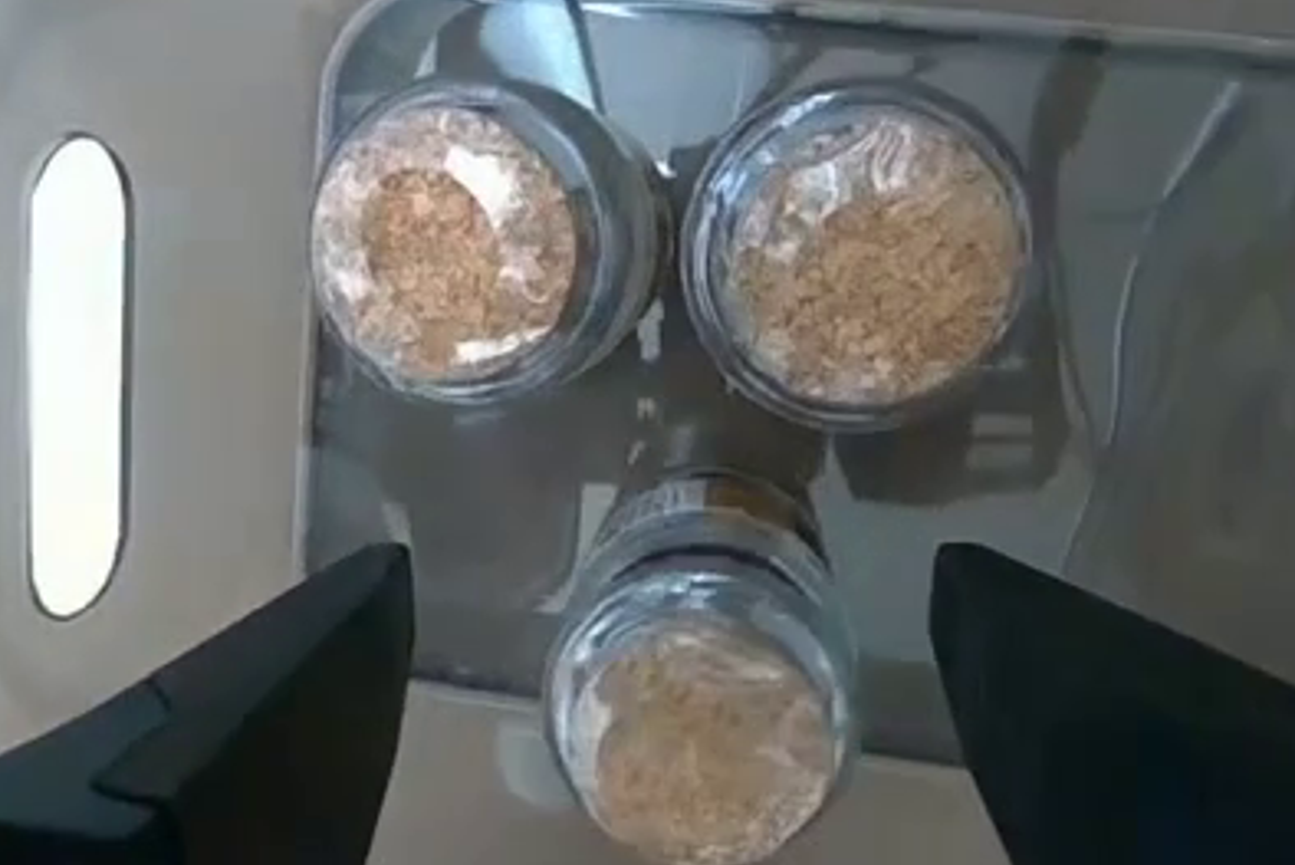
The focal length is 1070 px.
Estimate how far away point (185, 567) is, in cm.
19.9
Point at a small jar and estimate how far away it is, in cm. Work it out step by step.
Location: (488, 218)
Opposite edges: (489, 83), (489, 402)
Size in pixels = 402 - 83 = 319 px
Physical size ≈ 3.5 cm
Depth = focal length * physical size / size in pixels = 1070 * 3.5 / 319 = 11.7 cm
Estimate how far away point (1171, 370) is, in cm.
16.8
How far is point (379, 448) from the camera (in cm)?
18.9
